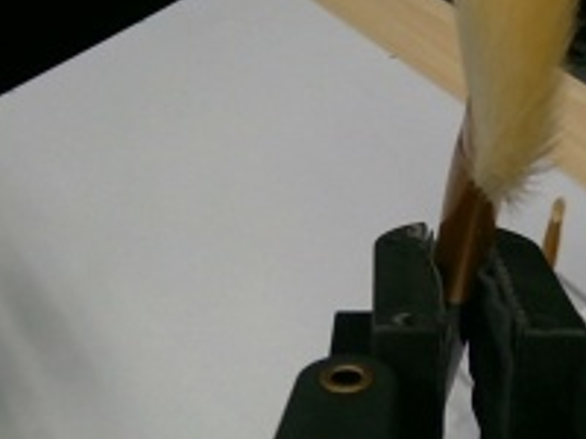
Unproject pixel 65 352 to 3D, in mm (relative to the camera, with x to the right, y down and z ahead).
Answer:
(-136, 81, 409)

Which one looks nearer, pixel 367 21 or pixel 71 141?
pixel 71 141

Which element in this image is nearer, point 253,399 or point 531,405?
point 531,405

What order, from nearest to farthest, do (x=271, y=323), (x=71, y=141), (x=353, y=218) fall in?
(x=271, y=323) < (x=353, y=218) < (x=71, y=141)

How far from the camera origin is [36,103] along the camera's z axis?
559mm

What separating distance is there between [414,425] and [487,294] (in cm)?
2.2

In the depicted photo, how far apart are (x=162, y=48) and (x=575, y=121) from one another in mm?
349

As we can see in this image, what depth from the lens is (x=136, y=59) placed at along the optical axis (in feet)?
1.86

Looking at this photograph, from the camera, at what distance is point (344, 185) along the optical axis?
43.9cm

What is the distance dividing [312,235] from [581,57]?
1.25m

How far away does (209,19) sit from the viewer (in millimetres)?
583

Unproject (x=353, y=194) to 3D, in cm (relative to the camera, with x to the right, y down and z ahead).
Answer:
(4.2, -1.7, 43.3)

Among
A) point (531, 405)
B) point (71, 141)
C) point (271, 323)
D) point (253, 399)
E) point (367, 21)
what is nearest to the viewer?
point (531, 405)

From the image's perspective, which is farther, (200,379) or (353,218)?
(353,218)

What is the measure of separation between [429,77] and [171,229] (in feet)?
0.78

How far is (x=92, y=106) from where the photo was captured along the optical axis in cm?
54.2

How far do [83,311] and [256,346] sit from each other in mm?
119

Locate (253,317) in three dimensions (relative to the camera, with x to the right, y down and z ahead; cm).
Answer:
(-2.3, 6.0, 39.4)

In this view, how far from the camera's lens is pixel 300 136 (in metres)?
0.48

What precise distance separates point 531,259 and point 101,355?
1.165ft

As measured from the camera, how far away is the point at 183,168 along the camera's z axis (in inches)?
18.95

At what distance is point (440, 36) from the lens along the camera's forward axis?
541mm

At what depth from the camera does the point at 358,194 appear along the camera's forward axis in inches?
17.01
